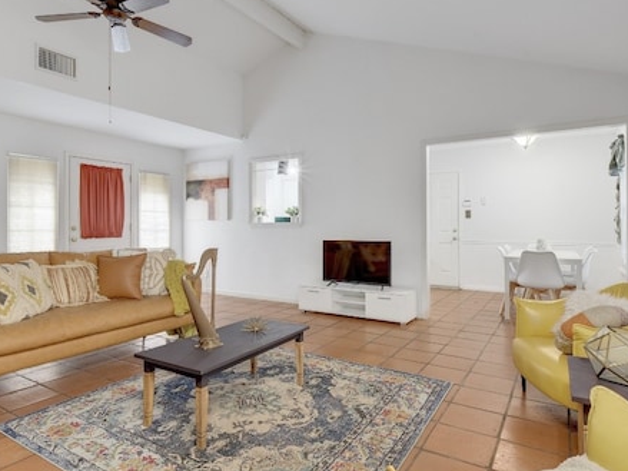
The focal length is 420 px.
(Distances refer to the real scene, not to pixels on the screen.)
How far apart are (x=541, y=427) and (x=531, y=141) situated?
454cm

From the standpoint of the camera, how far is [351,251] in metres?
5.41

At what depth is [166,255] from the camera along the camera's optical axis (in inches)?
162

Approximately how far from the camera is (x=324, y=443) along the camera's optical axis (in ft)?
7.42

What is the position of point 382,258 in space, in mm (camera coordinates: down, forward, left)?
(273, 5239, -837)

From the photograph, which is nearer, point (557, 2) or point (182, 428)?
point (182, 428)

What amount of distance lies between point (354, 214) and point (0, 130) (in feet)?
14.7

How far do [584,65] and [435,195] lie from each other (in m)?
3.68

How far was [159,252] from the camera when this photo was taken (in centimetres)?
408

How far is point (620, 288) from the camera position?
2893 mm

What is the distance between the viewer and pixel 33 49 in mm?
3737

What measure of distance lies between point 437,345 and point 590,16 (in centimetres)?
291

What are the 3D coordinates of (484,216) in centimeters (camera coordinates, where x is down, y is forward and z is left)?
(-33, 714, -283)

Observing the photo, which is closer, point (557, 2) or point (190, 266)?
point (557, 2)

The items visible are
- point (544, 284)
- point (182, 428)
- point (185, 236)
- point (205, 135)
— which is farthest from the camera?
point (185, 236)

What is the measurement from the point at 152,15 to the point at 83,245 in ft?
10.6

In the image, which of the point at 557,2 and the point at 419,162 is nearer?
the point at 557,2

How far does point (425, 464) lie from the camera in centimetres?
212

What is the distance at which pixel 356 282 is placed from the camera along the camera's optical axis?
5402 mm

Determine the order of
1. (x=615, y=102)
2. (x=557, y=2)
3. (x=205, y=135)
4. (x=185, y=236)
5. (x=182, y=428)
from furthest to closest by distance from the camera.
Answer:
(x=185, y=236) > (x=205, y=135) > (x=615, y=102) > (x=557, y=2) > (x=182, y=428)

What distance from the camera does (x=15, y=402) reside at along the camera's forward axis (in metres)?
2.69

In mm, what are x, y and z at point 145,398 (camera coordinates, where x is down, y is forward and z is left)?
(924, 2363, 967)

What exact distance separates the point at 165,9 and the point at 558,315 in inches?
187
